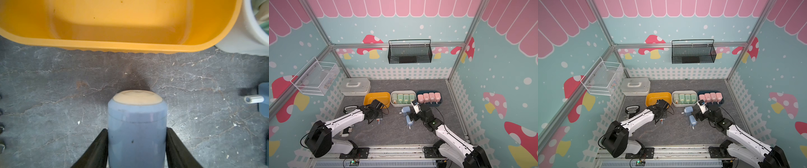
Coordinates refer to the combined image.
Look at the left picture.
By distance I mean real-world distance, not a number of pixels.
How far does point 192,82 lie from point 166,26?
0.308 ft

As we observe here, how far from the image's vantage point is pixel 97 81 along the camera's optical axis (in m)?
0.15

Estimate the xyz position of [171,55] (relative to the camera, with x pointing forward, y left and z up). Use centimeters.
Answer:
(15.4, -5.9, 4.0)

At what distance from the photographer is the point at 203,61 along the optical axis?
157 mm

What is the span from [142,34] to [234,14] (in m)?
0.10

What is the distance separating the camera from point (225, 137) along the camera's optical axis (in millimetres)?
164

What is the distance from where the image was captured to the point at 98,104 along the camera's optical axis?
0.15 metres

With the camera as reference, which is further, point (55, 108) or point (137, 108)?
point (55, 108)

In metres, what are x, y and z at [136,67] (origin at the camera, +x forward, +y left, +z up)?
(0.153, -0.001, 0.022)

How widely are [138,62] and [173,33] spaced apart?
0.226 feet

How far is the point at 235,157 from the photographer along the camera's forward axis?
0.546ft

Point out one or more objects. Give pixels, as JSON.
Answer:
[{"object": "blue sharpener", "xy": [137, 113]}, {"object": "yellow tub", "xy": [131, 47]}]

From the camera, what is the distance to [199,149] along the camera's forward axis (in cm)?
16.3

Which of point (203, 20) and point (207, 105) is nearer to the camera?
point (203, 20)

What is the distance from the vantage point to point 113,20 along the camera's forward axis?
5.75 inches

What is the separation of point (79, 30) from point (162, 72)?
0.14m

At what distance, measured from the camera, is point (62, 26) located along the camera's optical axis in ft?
0.47

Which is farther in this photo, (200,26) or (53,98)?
(53,98)
